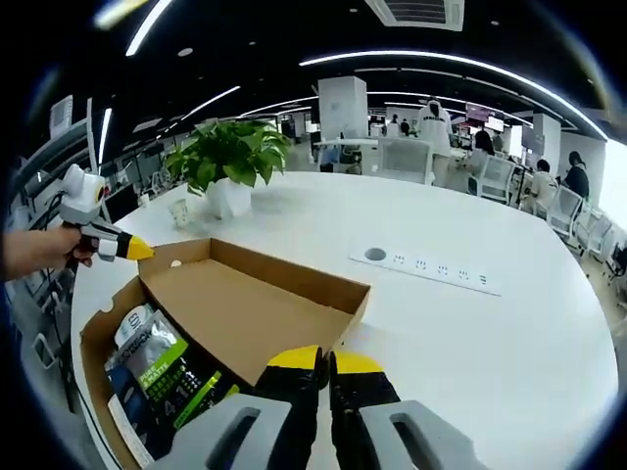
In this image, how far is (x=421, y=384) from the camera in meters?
0.172

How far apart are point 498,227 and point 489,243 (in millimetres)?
139

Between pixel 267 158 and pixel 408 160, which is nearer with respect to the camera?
pixel 267 158

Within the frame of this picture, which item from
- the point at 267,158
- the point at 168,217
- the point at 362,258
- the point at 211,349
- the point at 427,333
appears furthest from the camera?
the point at 168,217

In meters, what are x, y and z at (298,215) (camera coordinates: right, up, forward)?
(-0.067, 0.099, 0.546)

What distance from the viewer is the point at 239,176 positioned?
0.467 meters

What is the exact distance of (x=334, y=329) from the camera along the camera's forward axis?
19.5 centimetres

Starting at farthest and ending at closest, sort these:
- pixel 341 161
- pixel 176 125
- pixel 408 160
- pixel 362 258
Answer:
pixel 176 125, pixel 341 161, pixel 408 160, pixel 362 258

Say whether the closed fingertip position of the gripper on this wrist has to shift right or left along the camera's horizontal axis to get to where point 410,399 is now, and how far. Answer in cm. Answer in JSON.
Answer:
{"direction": "right", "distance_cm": 7.9}

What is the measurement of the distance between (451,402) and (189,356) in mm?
267

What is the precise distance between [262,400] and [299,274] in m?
0.205

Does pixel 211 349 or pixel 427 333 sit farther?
pixel 427 333

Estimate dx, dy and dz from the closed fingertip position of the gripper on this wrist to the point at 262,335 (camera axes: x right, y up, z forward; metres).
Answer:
(-0.067, -0.020, 0.044)

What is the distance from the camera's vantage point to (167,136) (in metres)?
4.375

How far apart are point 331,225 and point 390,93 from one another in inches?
256.61

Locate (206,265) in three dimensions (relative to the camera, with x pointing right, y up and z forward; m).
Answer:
(-0.197, -0.022, 0.309)

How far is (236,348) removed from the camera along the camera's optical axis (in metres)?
0.149

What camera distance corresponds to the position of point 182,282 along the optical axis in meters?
0.235

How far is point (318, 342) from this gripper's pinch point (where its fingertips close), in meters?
0.055

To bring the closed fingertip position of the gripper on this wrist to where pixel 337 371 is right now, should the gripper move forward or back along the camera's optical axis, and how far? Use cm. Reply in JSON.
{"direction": "back", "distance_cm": 4.5}

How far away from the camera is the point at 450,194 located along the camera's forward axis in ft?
2.213

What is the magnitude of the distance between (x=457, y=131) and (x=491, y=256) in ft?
18.766

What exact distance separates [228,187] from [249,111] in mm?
6493

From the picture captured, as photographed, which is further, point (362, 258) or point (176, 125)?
point (176, 125)

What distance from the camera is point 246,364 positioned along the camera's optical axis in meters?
0.133

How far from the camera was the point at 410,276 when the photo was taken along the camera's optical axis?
1.050 ft

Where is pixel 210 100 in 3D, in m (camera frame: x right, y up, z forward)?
(-3.034, 4.100, 3.796)
